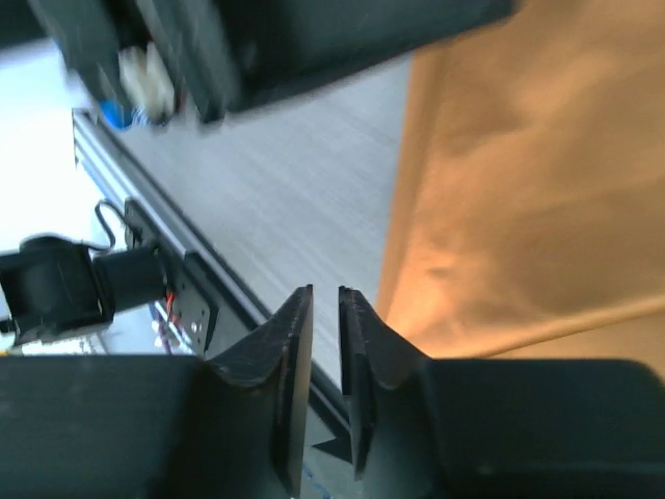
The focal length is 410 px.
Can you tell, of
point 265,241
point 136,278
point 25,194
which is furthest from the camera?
point 25,194

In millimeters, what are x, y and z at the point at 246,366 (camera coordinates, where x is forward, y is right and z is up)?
(76, -16, -22)

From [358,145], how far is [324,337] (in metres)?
0.130

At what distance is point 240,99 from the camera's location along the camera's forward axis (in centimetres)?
7.8

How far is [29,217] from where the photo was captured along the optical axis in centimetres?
62.0

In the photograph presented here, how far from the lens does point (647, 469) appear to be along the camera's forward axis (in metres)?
0.029

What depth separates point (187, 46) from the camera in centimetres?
7.3

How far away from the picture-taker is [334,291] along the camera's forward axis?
10.08 inches

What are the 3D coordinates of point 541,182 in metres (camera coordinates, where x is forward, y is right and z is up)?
(0.154, 0.079, 0.025)

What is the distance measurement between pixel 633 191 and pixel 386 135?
0.107m

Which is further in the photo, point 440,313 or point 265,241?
point 265,241

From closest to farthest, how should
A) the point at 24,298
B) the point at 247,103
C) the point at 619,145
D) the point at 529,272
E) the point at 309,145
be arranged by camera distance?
the point at 247,103
the point at 619,145
the point at 529,272
the point at 309,145
the point at 24,298

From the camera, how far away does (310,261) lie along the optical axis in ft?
0.874

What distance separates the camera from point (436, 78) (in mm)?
174

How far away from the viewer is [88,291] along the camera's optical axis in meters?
0.355

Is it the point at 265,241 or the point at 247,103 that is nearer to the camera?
the point at 247,103

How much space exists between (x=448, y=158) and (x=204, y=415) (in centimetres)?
16.3

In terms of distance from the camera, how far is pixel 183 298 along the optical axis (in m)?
0.408

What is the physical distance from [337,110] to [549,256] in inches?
5.09

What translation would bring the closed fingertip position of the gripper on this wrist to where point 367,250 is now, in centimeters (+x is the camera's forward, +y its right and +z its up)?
(7.9, 2.1, 1.7)

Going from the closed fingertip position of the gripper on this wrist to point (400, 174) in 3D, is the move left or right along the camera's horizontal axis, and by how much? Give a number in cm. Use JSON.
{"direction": "right", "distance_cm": 3.5}

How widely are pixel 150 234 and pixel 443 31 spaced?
0.409 meters

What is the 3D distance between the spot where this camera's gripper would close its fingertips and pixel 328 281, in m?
0.108

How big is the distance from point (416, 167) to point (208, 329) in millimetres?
275

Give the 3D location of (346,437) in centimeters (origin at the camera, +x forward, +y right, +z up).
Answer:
(29.1, 0.9, -13.5)

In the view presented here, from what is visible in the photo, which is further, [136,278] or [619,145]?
[136,278]

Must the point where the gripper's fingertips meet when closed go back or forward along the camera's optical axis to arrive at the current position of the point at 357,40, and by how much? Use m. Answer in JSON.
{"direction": "back", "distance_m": 0.058}
